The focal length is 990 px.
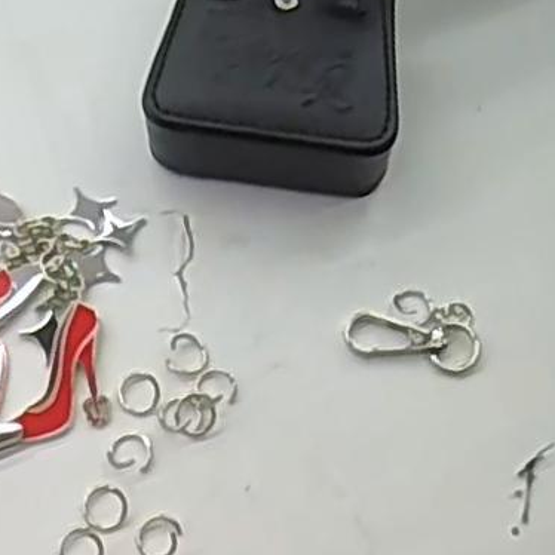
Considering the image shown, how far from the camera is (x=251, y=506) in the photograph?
0.914ft

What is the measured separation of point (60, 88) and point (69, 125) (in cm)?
1.6

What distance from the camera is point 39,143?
0.323 metres

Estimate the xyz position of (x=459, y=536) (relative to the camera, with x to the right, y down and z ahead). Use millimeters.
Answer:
(51, 72, 279)

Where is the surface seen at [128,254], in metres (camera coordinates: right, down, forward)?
(-0.047, -0.007, 0.308)

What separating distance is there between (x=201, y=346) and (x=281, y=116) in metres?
0.073

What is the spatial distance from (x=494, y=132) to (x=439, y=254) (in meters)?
0.053

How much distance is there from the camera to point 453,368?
0.298 metres

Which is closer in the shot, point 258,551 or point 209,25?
point 258,551

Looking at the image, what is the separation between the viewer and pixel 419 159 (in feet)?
1.083

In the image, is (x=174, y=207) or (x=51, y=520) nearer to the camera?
(x=51, y=520)

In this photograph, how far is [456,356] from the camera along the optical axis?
0.299 metres

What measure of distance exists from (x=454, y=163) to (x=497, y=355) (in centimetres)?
6.9

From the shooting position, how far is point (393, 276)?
0.310 meters

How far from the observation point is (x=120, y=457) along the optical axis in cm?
27.9

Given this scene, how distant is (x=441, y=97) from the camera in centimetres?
34.3

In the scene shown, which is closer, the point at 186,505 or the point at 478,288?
the point at 186,505

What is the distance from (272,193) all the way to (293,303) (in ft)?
0.128

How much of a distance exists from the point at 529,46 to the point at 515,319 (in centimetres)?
11.1

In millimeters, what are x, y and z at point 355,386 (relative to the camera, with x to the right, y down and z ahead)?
(23, 32, 295)

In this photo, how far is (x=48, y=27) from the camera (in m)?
0.344
